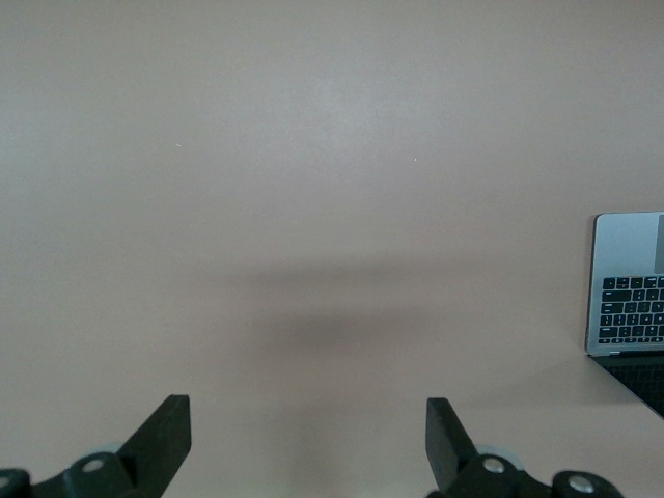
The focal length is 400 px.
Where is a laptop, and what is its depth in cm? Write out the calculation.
Pixel: (626, 301)
Endpoints: (624, 213), (624, 384)
Apparent size = 384 - 213 = 171 px
Physical size ≈ 23.2 cm
Depth = focal length × physical size / apparent size = 400 × 23.2 / 171 = 54.3 cm
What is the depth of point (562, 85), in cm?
52.6
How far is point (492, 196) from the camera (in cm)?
55.6
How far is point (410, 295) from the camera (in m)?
0.584
